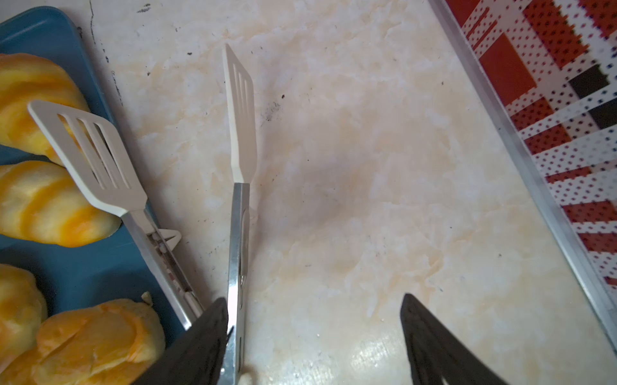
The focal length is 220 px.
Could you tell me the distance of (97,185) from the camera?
15.6cm

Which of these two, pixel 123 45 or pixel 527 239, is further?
pixel 123 45

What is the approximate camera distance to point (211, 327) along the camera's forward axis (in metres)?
0.089

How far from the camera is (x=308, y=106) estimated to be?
0.215 metres

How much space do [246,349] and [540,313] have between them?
243 mm

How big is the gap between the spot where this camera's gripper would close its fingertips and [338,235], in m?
0.101

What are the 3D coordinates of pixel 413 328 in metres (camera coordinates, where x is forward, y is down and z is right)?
(0.081, 0.049, 0.038)

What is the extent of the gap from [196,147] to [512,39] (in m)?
0.346

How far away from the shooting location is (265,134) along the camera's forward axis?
0.211m

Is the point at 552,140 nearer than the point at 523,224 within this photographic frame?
No

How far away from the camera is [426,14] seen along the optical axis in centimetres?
23.3

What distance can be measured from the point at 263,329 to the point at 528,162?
312 millimetres

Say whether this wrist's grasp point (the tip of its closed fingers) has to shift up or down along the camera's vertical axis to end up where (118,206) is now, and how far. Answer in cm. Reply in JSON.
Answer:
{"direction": "up", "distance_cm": 3.8}

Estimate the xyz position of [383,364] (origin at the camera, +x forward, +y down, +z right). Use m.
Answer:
(0.173, 0.133, 0.056)

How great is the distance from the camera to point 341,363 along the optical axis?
0.570 feet

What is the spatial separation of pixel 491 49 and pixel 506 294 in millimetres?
253

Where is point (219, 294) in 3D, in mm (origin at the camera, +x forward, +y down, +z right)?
(185, 86, -80)

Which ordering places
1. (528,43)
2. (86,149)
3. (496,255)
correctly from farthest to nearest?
1. (528,43)
2. (496,255)
3. (86,149)

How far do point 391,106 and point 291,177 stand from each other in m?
0.118

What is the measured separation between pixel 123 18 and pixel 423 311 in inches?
14.44

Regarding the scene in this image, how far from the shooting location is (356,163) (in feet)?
0.668

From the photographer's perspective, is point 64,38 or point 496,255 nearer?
point 496,255

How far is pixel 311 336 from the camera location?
17.8cm

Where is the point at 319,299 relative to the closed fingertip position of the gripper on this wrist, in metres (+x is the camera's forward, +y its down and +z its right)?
(0.088, 0.038, 0.007)

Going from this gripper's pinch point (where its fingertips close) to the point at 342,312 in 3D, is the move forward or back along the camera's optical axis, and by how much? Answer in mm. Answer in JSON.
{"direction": "forward", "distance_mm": 86}

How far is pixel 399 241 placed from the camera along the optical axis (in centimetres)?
19.0

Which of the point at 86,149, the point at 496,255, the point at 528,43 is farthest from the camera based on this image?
the point at 528,43
